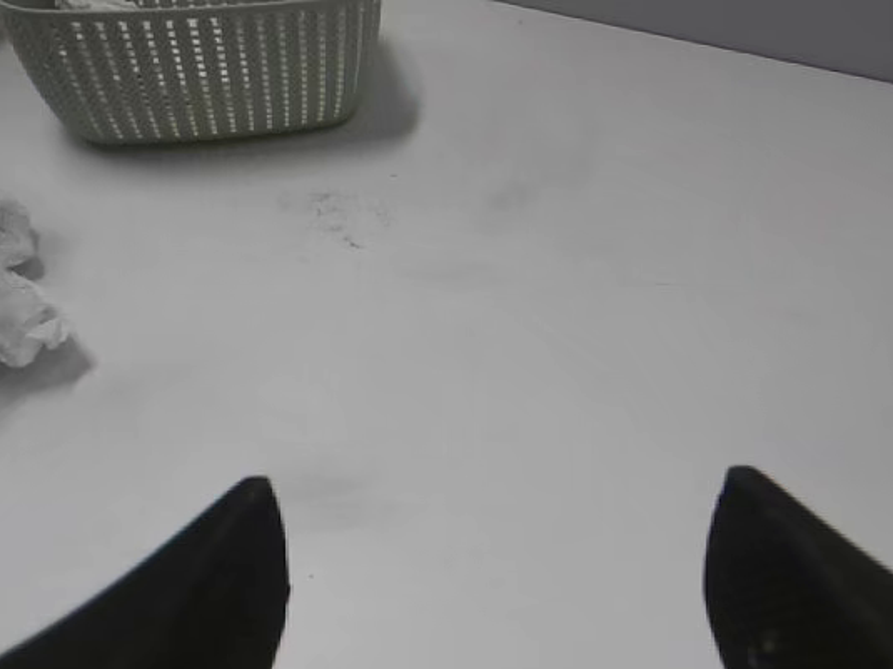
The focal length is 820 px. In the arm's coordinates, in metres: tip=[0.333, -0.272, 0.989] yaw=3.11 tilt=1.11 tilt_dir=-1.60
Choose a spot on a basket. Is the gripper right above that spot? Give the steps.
Basket: at (167, 70)
Where the gripper would land: below the image
Offset right in the image ~ -0.171 m
Offset up in the image ~ 0.348 m
Image right, in the arm's axes = (cos(yaw), sin(yaw)) = (cos(3.11), sin(3.11)) = (-1.000, 0.032)
Image up, in the arm's axes = (-sin(yaw), cos(yaw)) = (-0.032, -1.000)
Move = offset right * image right + offset up * image up = -0.171 * (-1.000, 0.032) + 0.348 * (-0.032, -1.000) = (0.160, -0.353) m
Goal = tip + move = (0.333, -0.272) + (0.160, -0.353) = (0.493, -0.625) m
Length of the move = sqrt(0.160**2 + (-0.353)**2) = 0.388 m
Lined up (within 0.02 m)? 0.388 >= 0.02, so no
